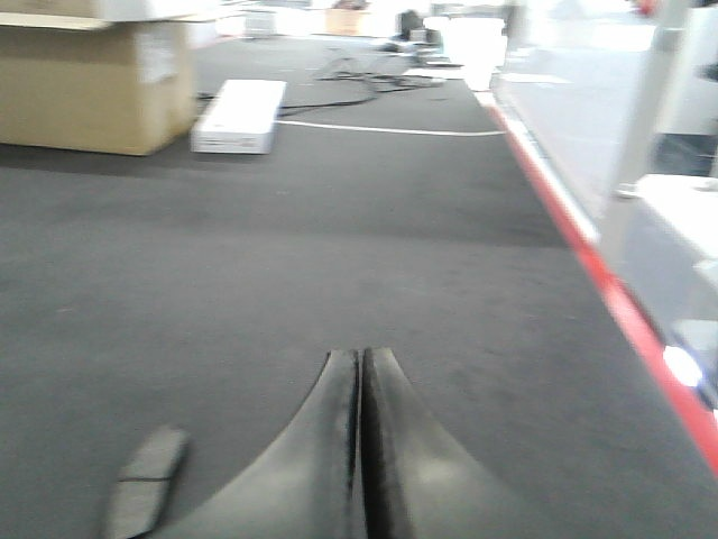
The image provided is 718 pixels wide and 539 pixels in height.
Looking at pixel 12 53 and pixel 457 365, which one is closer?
pixel 457 365

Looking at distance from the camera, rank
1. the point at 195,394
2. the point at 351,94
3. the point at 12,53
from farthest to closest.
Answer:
the point at 351,94 > the point at 12,53 > the point at 195,394

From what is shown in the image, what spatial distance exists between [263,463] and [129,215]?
2.714 feet

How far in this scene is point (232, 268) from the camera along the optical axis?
70.1 centimetres

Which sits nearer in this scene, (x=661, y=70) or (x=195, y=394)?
(x=195, y=394)

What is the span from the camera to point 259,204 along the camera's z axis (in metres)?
0.89

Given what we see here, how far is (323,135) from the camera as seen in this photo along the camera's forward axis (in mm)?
1289

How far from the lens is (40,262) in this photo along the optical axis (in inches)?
27.23

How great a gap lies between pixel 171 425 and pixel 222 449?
2.08 inches

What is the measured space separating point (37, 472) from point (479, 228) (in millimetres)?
641

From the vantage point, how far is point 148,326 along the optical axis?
0.58 meters

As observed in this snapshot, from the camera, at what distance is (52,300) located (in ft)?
2.02

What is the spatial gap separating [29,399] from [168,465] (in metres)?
0.16

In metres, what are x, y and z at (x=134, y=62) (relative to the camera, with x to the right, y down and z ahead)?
(-0.405, -0.343, 1.009)

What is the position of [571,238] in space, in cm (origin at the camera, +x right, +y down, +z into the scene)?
(31.9, -2.0, 82.9)

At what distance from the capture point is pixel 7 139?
43.59 inches

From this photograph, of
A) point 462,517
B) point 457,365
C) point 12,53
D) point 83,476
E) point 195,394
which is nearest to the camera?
point 462,517

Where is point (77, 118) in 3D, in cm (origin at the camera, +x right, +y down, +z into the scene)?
(-53.6, -25.5, 106.7)

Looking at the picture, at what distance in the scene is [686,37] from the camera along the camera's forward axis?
761mm

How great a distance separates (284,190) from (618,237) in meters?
0.53

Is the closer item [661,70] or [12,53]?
[661,70]

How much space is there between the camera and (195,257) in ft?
2.37

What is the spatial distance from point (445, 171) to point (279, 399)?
71.1cm
